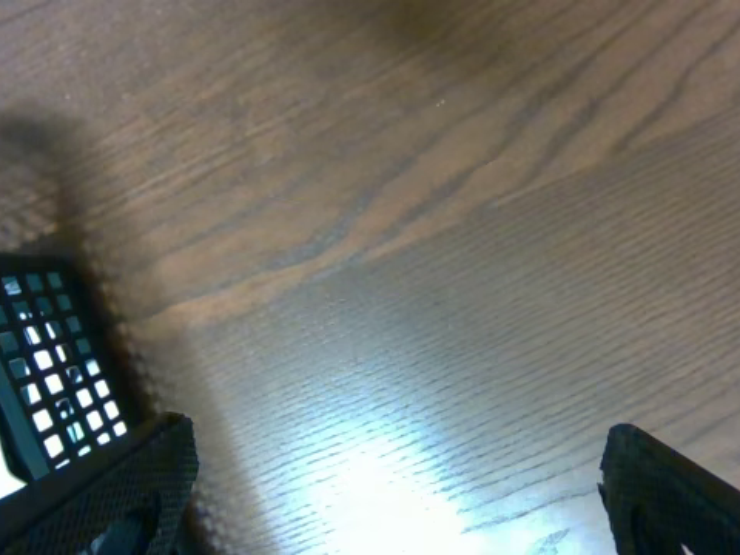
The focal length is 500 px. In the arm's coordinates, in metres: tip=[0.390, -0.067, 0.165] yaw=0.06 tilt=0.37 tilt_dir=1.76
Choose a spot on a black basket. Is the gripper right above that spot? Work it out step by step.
Black basket: pixel (14, 298)
Going straight down, the gripper lands at: (412, 320)
Gap right in the image ≈ -0.178 m
Gap up in the image ≈ 0.016 m
Image right, in the arm's axes = (cos(yaw), sin(yaw)) = (cos(0.06), sin(0.06)) = (0.998, 0.060)
Image up, in the arm's axes = (-sin(yaw), cos(yaw)) = (-0.060, 0.998)
Move = gap right × image right + gap up × image up = -0.178 × (0.998, 0.060) + 0.016 × (-0.060, 0.998) = (-0.179, 0.005) m
New position = tip + move = (0.390, -0.067) + (-0.179, 0.005) = (0.211, -0.062) m
Distance to move = √((-0.179)² + 0.005²) = 0.179 m
Lined up (within 0.02 m)? 0.179 ≥ 0.02, so no
